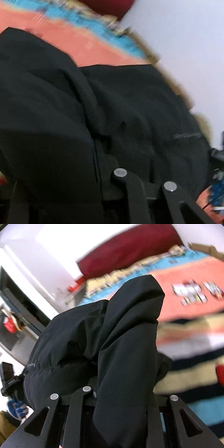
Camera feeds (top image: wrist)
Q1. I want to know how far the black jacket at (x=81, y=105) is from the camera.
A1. Maybe 0.121m.

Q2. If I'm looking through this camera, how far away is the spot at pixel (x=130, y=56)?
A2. Depth: 1.131m.

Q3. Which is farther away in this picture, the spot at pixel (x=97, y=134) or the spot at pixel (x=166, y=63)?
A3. the spot at pixel (x=166, y=63)

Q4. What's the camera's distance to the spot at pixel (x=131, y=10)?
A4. 1.523m.

